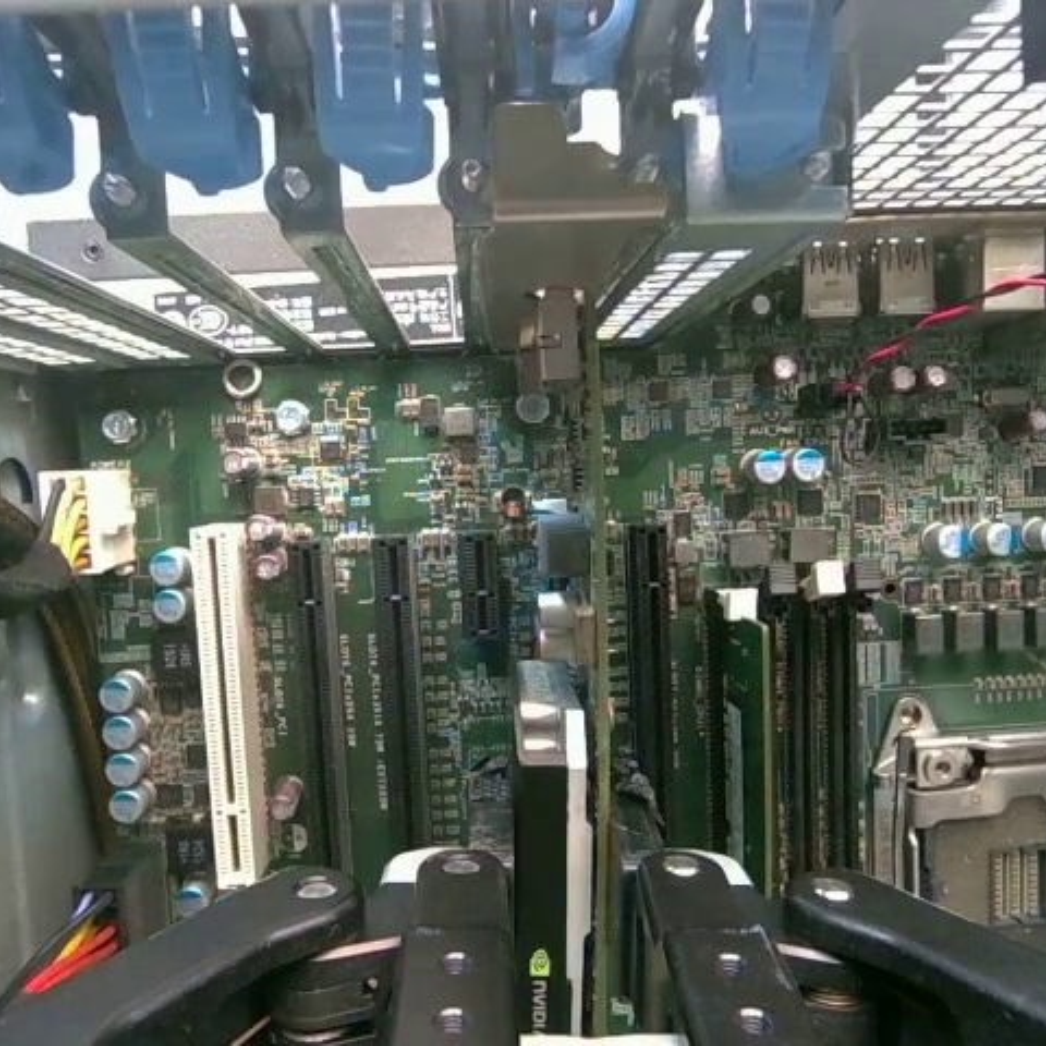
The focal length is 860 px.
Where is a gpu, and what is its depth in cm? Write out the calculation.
Pixel: (552, 809)
Edges: (515, 846), (591, 846)
Size in pixels = 591 - 515 = 76 px
Actual size ≈ 1.1 cm
Distance from the camera = focal length * actual size / size in pixels = 860 * 1.1 / 76 = 12.4 cm
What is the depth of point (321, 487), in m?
0.210
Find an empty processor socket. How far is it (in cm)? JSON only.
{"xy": [1012, 813], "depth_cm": 21.9}
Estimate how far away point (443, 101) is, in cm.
9.6
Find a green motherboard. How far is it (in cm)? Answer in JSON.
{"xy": [408, 436], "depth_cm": 21.0}
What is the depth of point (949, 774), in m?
0.215
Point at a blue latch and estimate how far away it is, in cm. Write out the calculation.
Pixel: (168, 90)
Edges: (126, 113), (247, 81)
Size in pixels = sqrt((247 - 126)^2 + (113 - 81)^2) = 125 px
Actual size ≈ 1.3 cm
Distance from the camera = focal length * actual size / size in pixels = 860 * 1.3 / 125 = 8.9 cm
